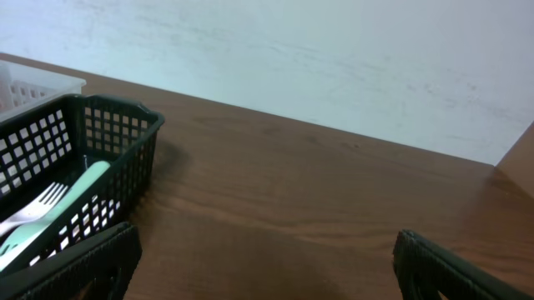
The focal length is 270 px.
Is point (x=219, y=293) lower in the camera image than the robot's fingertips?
Yes.
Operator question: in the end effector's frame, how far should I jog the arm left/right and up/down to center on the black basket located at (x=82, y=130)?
Go 23.2 centimetres left and 4.8 centimetres down.
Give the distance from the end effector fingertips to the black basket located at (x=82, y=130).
Roughly 34.0 centimetres.
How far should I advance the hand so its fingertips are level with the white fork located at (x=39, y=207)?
Something like 14.7 centimetres.
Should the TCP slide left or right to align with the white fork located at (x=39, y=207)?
Easy: left.
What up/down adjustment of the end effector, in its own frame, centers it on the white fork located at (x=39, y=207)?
The gripper should go 9.3 centimetres down.
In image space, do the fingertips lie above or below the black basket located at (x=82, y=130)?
The fingertips appear below the black basket located at (x=82, y=130) in the shot.
